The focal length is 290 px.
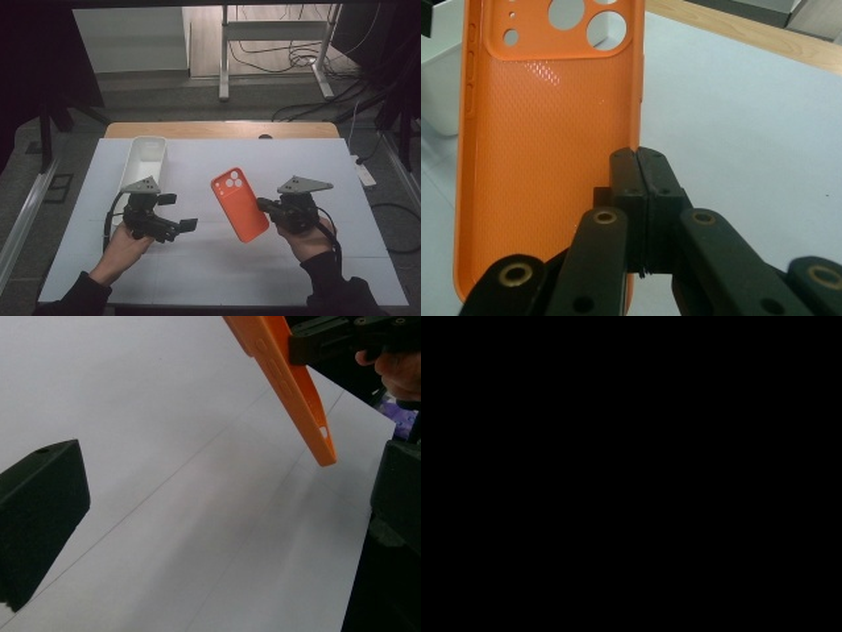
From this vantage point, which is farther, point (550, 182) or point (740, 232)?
point (740, 232)

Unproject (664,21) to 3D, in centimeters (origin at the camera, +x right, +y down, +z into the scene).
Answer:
(5.0, -20.6, 43.7)

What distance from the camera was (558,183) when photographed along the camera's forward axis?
107 millimetres

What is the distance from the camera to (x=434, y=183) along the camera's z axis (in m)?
0.270

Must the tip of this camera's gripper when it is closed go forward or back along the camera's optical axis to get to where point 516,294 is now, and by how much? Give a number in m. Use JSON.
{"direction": "back", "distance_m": 0.069}

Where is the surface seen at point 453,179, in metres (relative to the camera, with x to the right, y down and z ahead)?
(-0.179, 0.022, 0.272)

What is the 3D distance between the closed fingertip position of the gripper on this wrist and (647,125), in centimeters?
20.2

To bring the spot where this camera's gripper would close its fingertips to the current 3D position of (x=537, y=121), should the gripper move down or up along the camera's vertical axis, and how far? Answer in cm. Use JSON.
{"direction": "up", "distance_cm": 2.0}

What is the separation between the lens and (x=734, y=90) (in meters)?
0.340

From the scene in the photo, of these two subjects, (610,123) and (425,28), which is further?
(425,28)

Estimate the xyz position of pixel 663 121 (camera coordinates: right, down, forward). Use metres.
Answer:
(0.034, -0.039, 0.313)

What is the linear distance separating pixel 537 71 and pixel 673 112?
0.226 metres

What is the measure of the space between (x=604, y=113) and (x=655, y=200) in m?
0.051

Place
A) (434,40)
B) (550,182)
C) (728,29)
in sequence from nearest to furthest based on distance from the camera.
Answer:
(550,182), (434,40), (728,29)

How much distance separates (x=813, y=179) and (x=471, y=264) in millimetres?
274

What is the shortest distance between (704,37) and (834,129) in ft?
0.665

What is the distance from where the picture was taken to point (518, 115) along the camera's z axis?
0.356 ft

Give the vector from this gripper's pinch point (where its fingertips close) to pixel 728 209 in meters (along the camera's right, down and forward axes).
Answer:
(0.082, 0.038, 0.136)

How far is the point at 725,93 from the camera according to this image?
0.337 m

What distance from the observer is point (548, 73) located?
0.110 m

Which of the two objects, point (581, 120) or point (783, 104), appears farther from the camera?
point (783, 104)

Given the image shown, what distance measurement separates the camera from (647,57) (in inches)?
15.13

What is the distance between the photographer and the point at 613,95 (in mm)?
109

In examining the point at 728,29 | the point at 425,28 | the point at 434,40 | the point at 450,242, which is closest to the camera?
the point at 425,28

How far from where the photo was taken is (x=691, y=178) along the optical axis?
0.269 meters

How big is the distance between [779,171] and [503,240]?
24.7 cm
